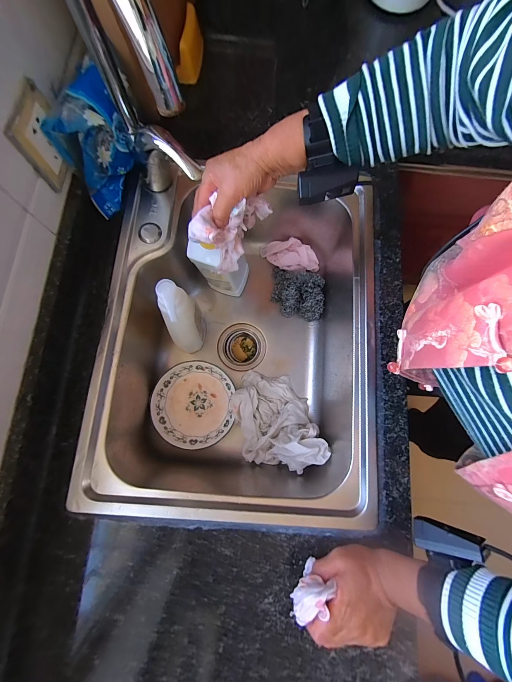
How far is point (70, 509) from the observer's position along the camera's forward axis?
1.220 feet

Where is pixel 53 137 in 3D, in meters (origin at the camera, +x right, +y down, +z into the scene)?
(-0.265, -0.266, 0.357)

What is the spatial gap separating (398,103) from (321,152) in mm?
82

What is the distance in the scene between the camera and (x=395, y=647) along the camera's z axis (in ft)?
1.161

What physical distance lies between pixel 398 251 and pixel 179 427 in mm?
540

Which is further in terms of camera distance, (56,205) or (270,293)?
(270,293)

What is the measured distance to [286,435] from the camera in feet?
1.657

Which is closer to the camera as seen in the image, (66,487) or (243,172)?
(243,172)

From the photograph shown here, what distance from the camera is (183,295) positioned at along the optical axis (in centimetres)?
43.7

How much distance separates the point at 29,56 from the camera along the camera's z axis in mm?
348

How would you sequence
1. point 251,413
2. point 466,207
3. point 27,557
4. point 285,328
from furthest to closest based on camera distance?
point 466,207
point 285,328
point 251,413
point 27,557

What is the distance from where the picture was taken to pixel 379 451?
1.336 feet

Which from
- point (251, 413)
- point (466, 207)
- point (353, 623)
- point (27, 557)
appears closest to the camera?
point (353, 623)

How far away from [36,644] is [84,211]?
1.952ft

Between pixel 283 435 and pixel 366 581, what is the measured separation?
229 millimetres

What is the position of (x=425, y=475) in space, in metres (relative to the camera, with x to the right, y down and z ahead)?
(0.703, 0.556, 1.132)

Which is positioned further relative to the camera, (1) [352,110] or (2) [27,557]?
(2) [27,557]

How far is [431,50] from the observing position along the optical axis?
0.253 meters

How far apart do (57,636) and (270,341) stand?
1.807 feet

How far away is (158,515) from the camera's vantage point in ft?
1.231

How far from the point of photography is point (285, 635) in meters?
0.354

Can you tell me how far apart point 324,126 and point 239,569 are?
0.552m

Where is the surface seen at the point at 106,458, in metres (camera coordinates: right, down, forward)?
(-0.218, 0.171, 0.400)
